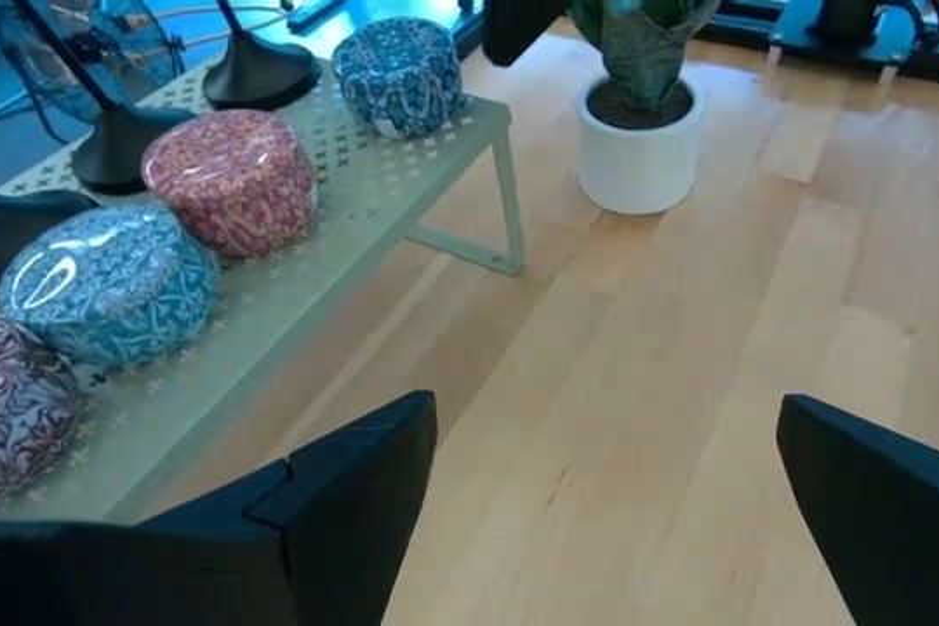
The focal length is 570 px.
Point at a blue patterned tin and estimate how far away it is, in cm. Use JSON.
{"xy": [108, 284], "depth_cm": 19.4}
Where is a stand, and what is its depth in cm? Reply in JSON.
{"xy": [263, 77], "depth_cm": 32.2}
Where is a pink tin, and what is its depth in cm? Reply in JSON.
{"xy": [228, 171], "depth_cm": 22.5}
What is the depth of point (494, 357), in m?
0.378
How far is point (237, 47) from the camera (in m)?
0.324
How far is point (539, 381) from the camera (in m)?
0.364
